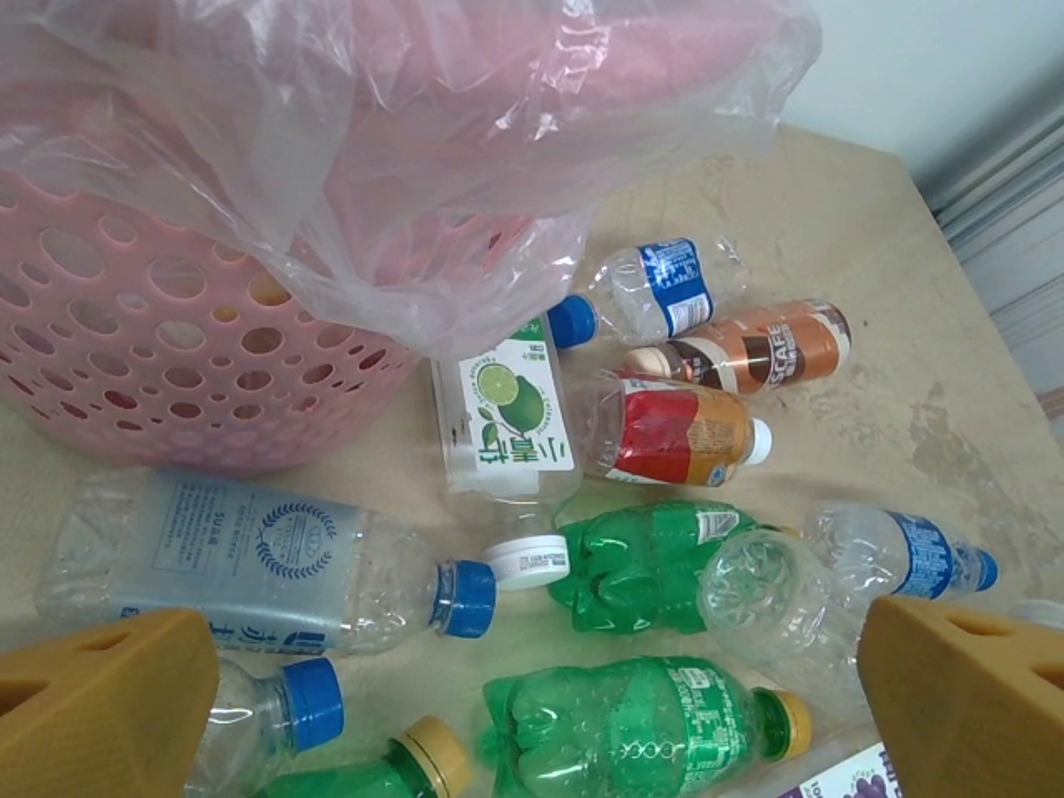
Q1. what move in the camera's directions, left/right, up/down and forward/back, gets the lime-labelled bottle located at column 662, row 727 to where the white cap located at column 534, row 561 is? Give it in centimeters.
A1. 5.2 centimetres left, 6.0 centimetres up, 3.1 centimetres forward

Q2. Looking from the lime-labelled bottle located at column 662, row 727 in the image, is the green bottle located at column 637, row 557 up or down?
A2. Up

